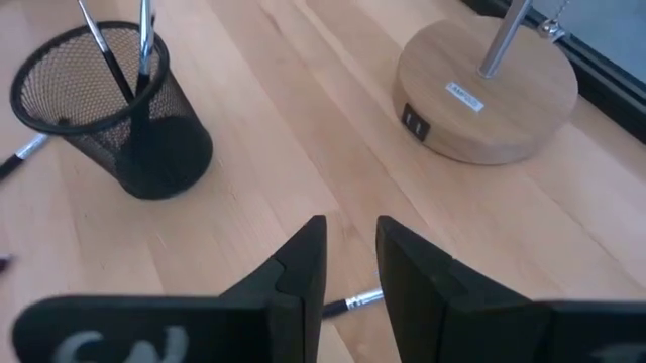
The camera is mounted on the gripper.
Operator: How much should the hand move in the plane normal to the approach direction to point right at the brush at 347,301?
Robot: right: 5 mm, then down: 94 mm
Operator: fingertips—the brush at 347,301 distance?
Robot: 124 mm
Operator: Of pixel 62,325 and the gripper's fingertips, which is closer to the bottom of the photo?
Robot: pixel 62,325
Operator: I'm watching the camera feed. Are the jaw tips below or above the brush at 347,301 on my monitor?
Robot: above
